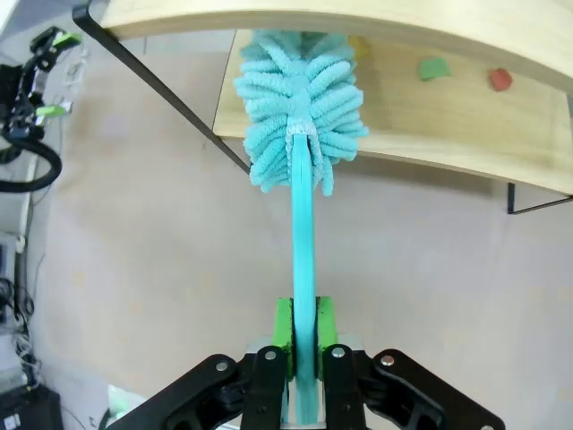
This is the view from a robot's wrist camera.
Prompt: What depth does the camera see the spot at pixel (24,244) at? Give it in inches. No need to be exact.
Response: 59 in

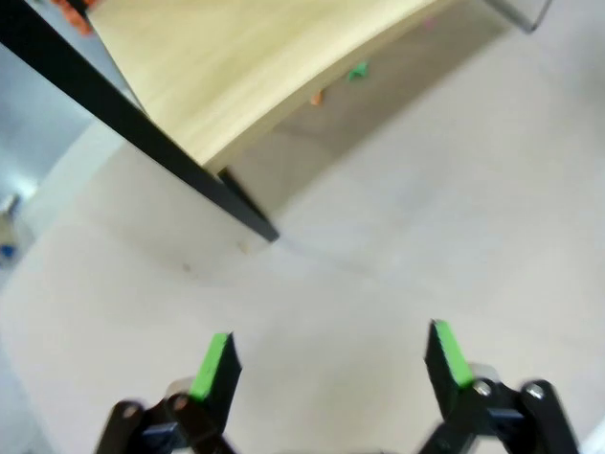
Prompt: What depth does the camera see the spot at pixel (399,129) at? Give it in inches. No need to be exact.
Response: 13 in

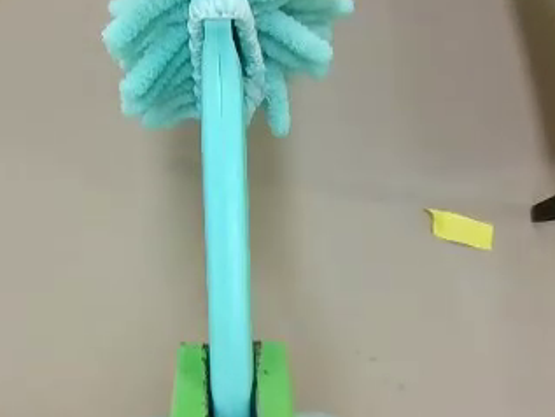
Prompt: What depth does the camera see the spot at pixel (312,146) at? Give it in inches. No need to be exact.
Response: 16 in

